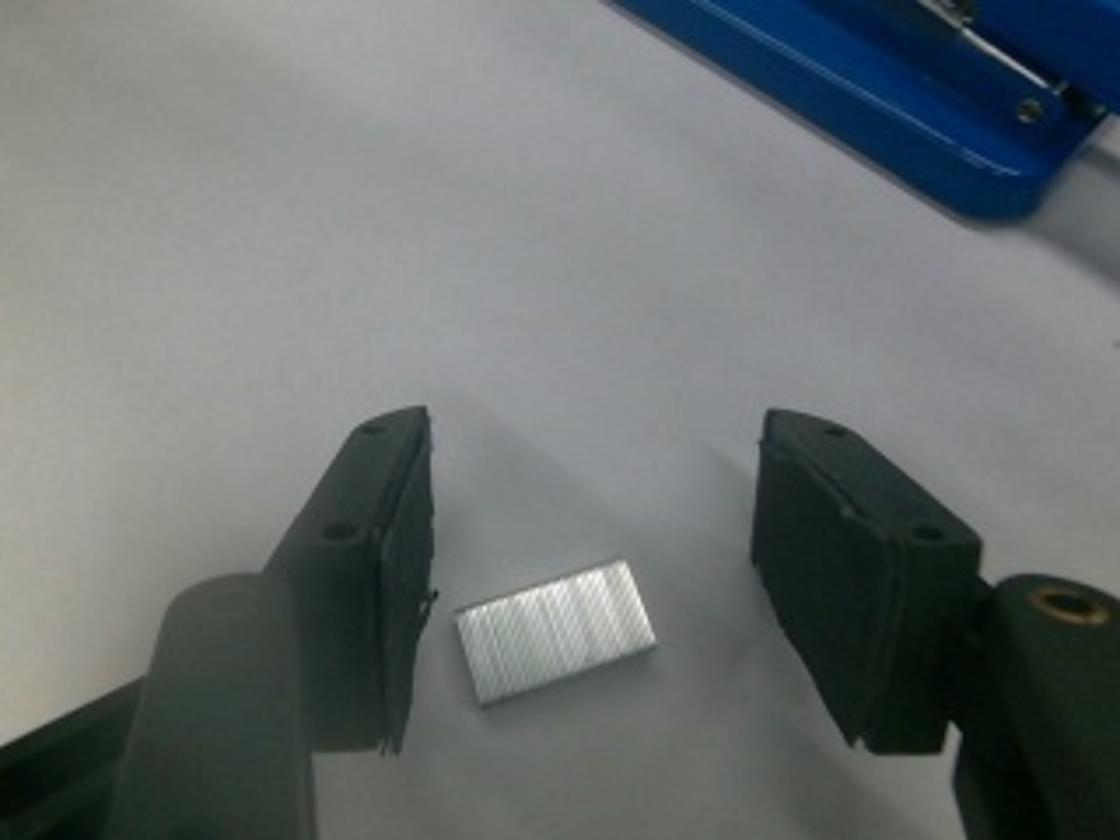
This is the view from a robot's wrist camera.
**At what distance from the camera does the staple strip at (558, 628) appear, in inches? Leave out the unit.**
4.2

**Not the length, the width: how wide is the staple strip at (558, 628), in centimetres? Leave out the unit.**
1.3

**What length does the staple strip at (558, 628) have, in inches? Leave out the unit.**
1.0

